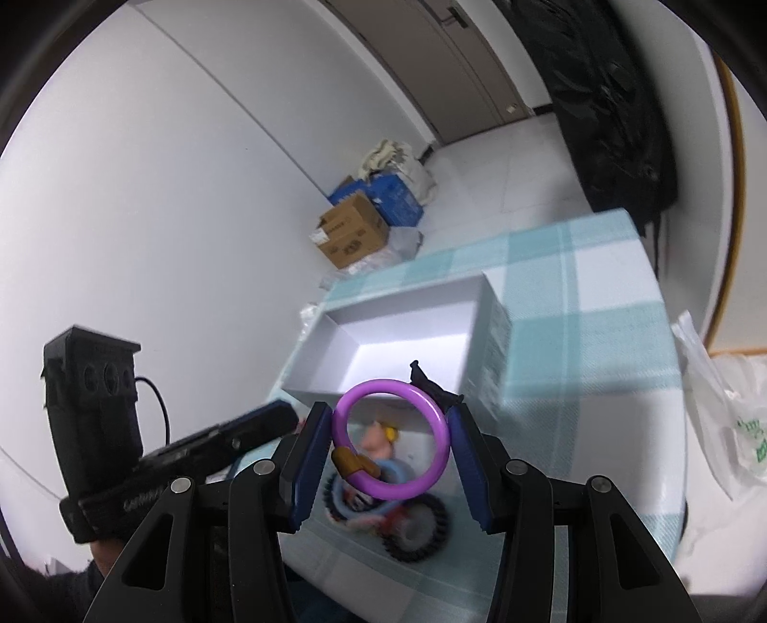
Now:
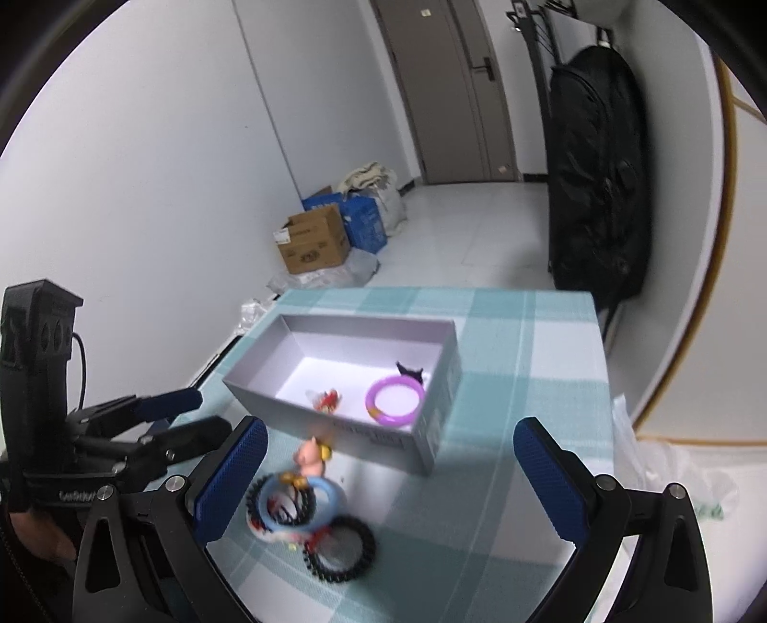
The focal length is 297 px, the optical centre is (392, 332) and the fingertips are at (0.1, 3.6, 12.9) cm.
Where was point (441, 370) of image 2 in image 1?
[481, 326]
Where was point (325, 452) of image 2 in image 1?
[391, 433]
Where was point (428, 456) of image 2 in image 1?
[487, 417]
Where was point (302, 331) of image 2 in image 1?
[350, 322]
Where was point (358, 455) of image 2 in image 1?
[424, 430]
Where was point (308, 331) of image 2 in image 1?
[356, 320]
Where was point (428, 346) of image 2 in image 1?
[465, 305]
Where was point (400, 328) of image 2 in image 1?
[437, 294]
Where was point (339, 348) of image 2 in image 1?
[387, 329]
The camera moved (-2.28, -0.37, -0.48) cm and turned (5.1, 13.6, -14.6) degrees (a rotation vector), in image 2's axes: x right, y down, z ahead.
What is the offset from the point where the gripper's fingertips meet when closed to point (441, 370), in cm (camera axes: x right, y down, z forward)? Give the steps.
Match in image 1: (481, 326)
Lens distortion: small
With the camera's turn undone = (481, 326) rotated by (-5.1, -13.6, 14.6) degrees = (404, 365)
Parallax in x = 404 - 441 = -37 px
Pixels from centre = 404 - 392 = 12 px
Depth = (focal length * move right - pixels from centre * move ahead) / parallax = (297 * (-2.28) - 12 * (-0.48)) / (-37) = (-677.16 - (-5.76)) / (-37) = -671.4 / (-37) = 18.1 cm
Right of the camera = (x - centre x) * depth / focal length = (441 - 392) * 18.1 / 297 = 3.0 cm
Down from the camera = (y - centre y) * depth / focal length = (370 - 332) * 18.1 / 297 = 2.3 cm
From the fingertips = (right, down, depth) - fingertips = (3.0, 2.3, 18.1) - (0.1, 3.6, 12.9) = (2.9, -1.3, 5.2) cm
Between the fingers? no
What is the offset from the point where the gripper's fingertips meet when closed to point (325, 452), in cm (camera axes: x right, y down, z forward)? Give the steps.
Match in image 1: (391, 433)
Lens distortion: too large to triangulate
Depth ~ 21.5 cm
Right of the camera ~ -5.3 cm
Down from the camera ~ 9.4 cm
From the fingertips = (right, down, depth) - fingertips = (-5.3, 9.4, 21.5) - (0.1, 3.6, 12.9) = (-5.4, 5.8, 8.6) cm
Between the fingers? no
